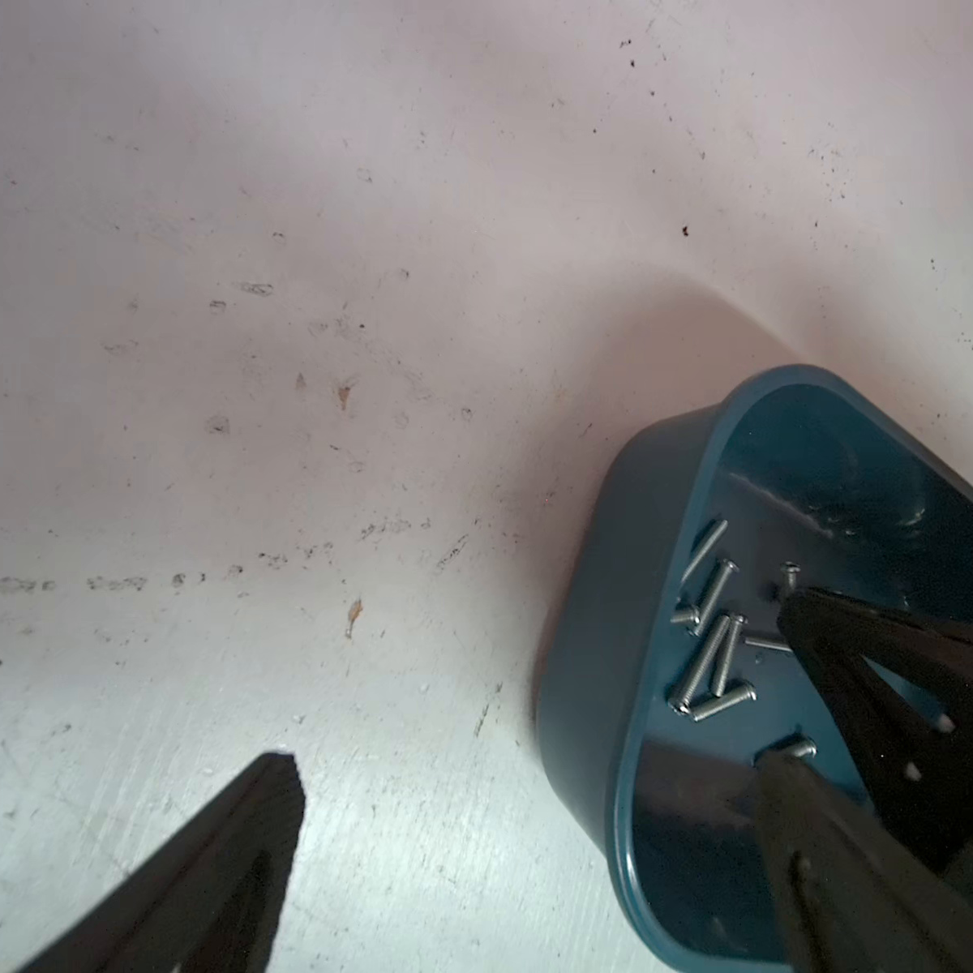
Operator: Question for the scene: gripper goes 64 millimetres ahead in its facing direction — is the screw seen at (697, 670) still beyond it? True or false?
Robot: True.
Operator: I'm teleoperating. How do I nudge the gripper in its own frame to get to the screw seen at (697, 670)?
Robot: Right: 7.2 centimetres, down: 7.9 centimetres, forward: 10.4 centimetres.
